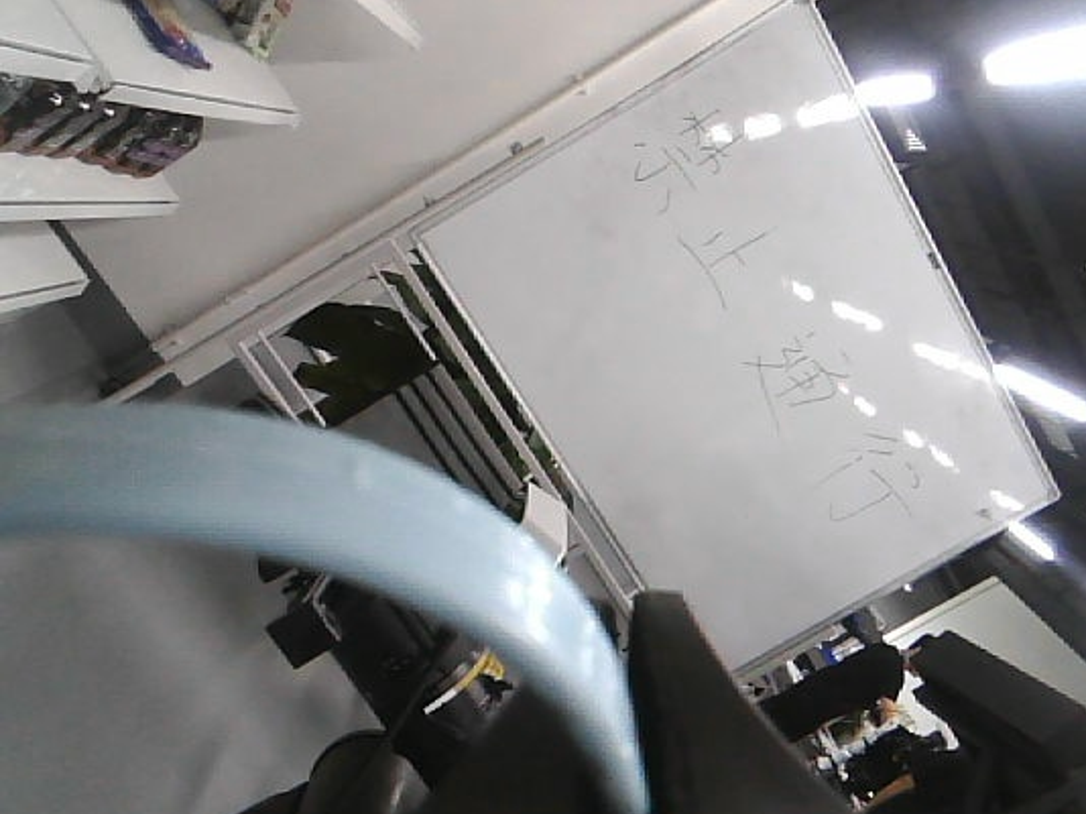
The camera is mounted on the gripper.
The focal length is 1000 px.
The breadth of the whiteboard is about 87.0 cm.
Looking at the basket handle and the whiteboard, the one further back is the whiteboard.
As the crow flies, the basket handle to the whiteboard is 200.1 cm.
